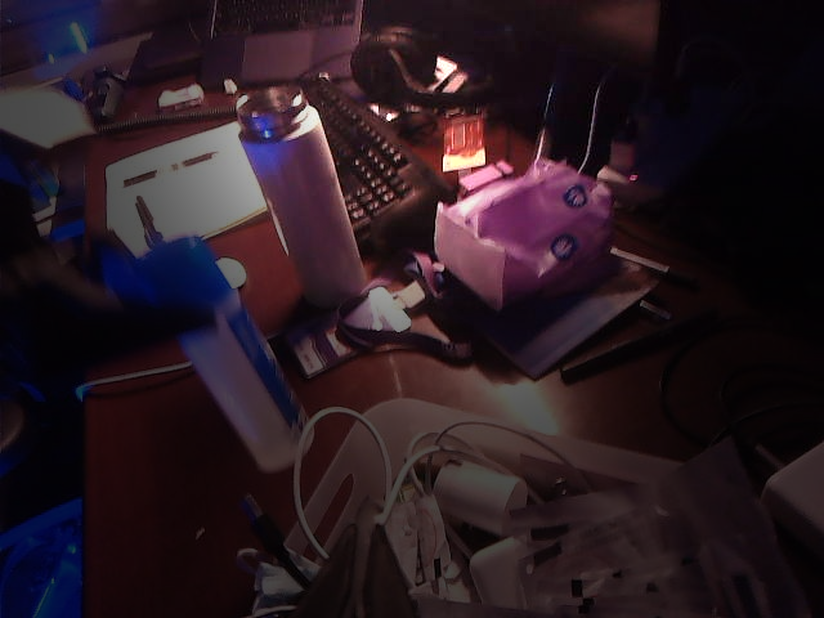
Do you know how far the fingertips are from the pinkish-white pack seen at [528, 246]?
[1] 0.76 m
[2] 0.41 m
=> [2] 0.41 m
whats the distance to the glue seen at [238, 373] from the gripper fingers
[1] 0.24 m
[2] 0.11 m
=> [1] 0.24 m
